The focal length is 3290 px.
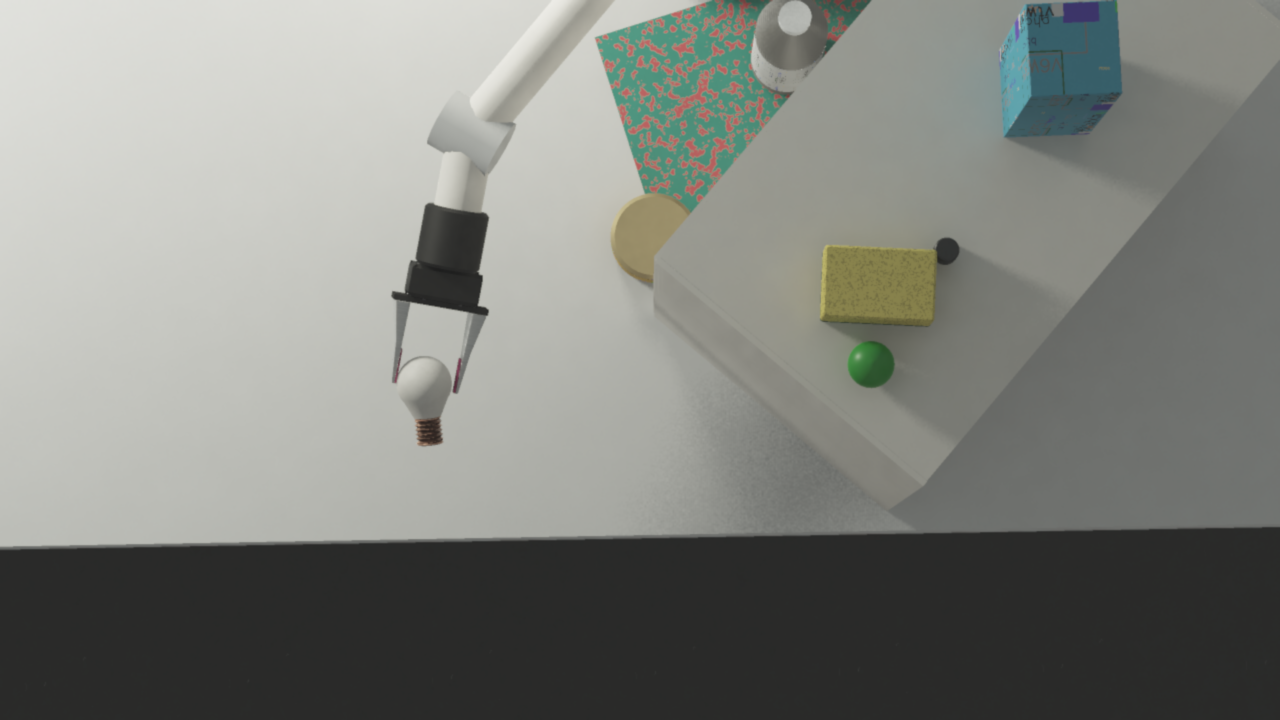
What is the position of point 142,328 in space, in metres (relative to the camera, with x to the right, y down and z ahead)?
(-0.489, -0.031, 3.234)

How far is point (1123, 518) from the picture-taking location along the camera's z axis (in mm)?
3213

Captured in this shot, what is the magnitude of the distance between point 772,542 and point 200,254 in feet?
3.45

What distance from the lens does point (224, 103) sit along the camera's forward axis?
3255 millimetres

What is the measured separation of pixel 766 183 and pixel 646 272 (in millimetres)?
410

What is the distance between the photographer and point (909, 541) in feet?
13.27

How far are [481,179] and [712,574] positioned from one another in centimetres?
111.6

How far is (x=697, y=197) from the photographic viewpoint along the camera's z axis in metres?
3.24

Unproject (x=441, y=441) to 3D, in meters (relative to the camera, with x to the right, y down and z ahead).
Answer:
(-0.185, 0.076, 3.073)

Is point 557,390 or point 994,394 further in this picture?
point 557,390

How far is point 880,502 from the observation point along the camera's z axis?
3183 mm

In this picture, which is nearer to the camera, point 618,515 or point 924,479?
point 924,479

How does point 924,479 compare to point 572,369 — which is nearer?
point 924,479

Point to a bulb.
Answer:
[425,395]

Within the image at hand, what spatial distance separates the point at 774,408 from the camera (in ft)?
10.33

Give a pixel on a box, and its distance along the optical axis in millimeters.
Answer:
(1060,68), 2614 millimeters

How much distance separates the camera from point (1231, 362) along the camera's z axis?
3.23m

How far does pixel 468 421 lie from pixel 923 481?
0.60 metres

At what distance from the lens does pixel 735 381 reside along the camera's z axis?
320.0 centimetres
